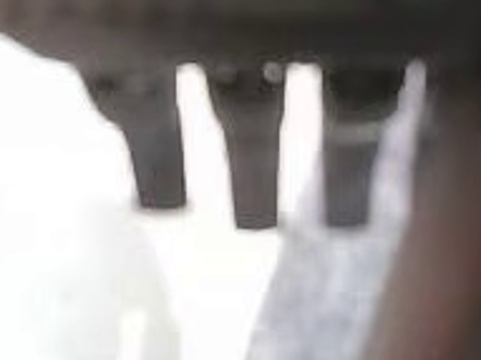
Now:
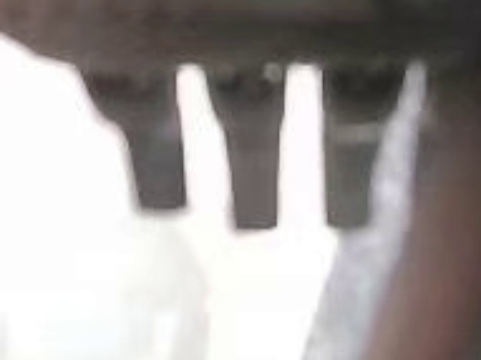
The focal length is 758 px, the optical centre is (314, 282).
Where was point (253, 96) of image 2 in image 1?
on the gripper
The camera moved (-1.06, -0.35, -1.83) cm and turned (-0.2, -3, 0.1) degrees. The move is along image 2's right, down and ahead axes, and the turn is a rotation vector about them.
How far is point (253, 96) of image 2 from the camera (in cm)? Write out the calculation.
Match in image 1: it moves with the camera, so can't triangulate
Estimated depth: about 13.3 cm
